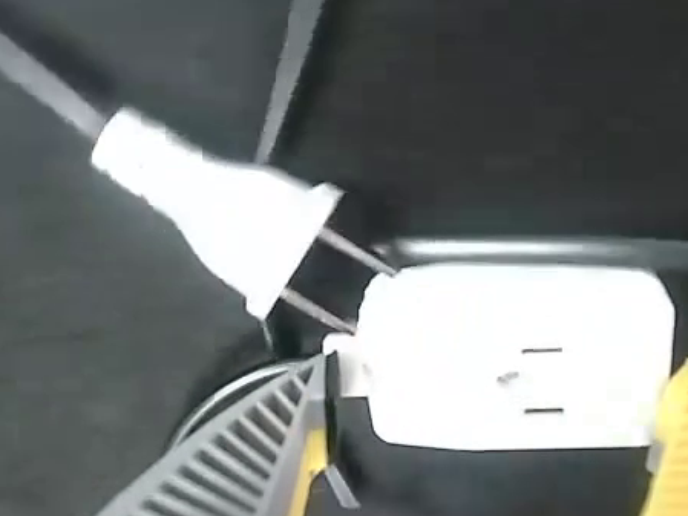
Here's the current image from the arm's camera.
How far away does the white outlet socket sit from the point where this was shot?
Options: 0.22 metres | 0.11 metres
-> 0.11 metres
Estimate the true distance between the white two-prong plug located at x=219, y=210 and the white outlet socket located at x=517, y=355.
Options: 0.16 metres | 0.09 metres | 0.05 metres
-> 0.05 metres
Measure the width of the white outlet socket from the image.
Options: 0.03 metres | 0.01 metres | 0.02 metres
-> 0.03 metres
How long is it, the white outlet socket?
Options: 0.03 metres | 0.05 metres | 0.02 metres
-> 0.05 metres
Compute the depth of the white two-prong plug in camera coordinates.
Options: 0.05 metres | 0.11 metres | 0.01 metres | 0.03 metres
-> 0.11 metres
